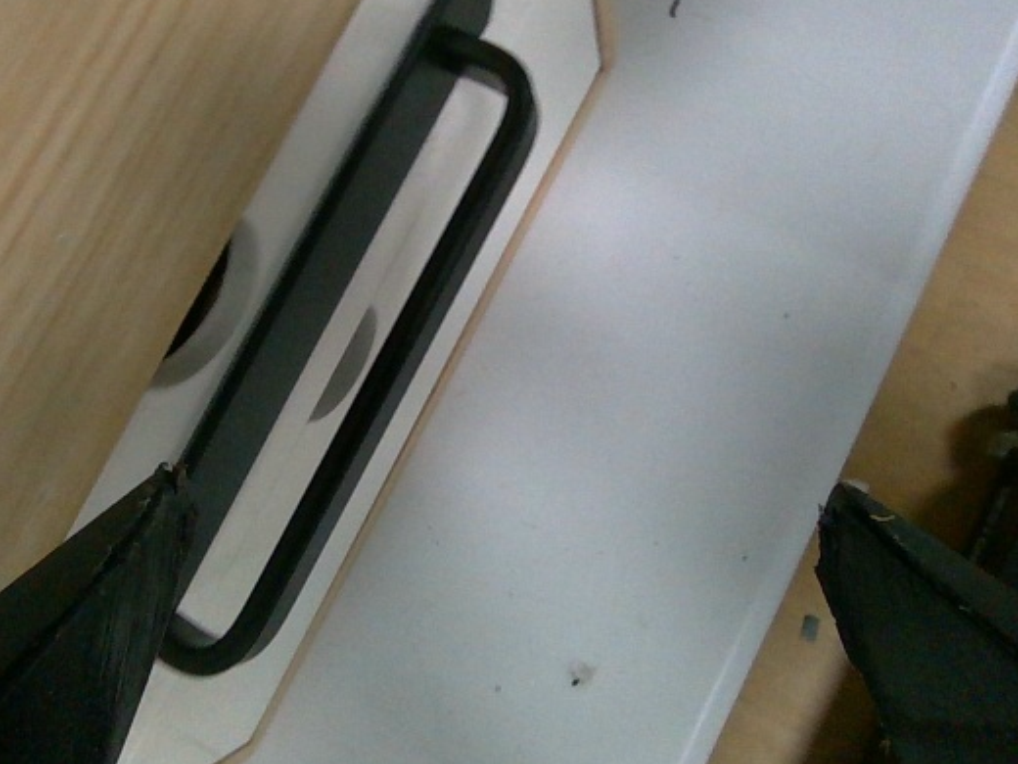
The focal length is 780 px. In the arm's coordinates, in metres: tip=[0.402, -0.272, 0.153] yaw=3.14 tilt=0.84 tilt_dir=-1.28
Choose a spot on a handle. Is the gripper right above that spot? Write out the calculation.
Handle: pixel (435, 290)
Where the gripper would land: (612, 513)
Gap right in the picture ≈ -0.026 m
Gap up in the picture ≈ 0.046 m
Picture right, in the arm's axes = (cos(yaw), sin(yaw)) = (cos(3.14), sin(3.14)) = (-1.000, 0.002)
Picture up, in the arm's axes = (-sin(yaw), cos(yaw)) = (-0.002, -1.000)
Move = gap right × picture right + gap up × picture up = -0.026 × (-1.000, 0.002) + 0.046 × (-0.002, -1.000) = (0.026, -0.046) m
New position = tip + move = (0.402, -0.272) + (0.026, -0.046) = (0.428, -0.318) m
Distance to move = √(0.026² + (-0.046)²) = 0.053 m
Lined up (within 0.02 m)? 0.053 ≥ 0.02, so no
